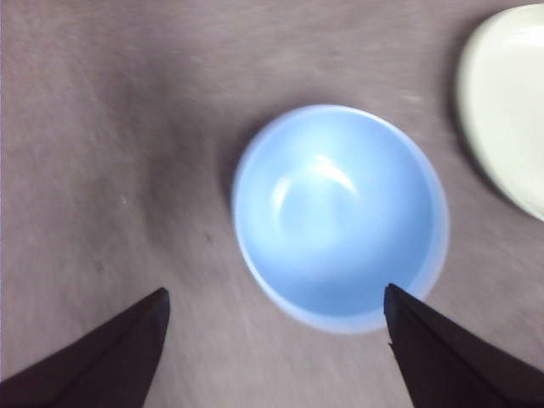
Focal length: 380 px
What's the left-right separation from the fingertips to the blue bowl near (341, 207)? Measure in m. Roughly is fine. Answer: For the blue bowl near (341, 207): 0.05 m to the right.
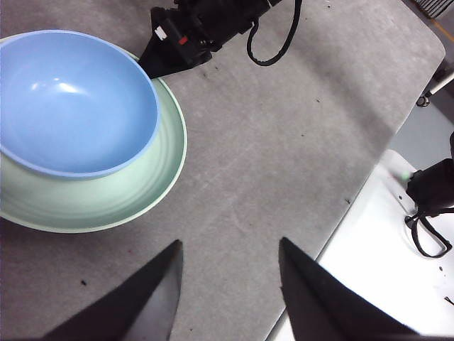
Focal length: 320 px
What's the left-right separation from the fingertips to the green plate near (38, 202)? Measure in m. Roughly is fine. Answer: For the green plate near (38, 202): 0.16 m to the left.
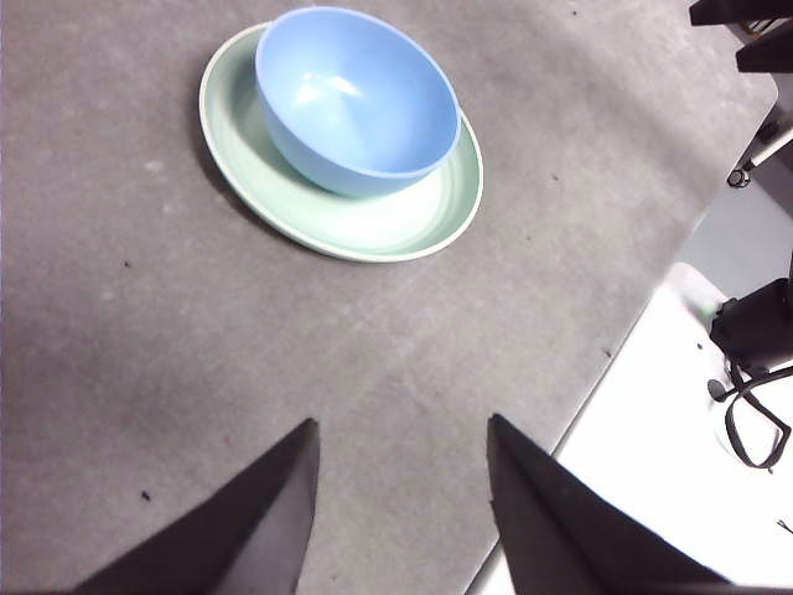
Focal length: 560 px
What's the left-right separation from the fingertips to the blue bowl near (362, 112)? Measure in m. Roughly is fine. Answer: For the blue bowl near (362, 112): 0.03 m to the left.
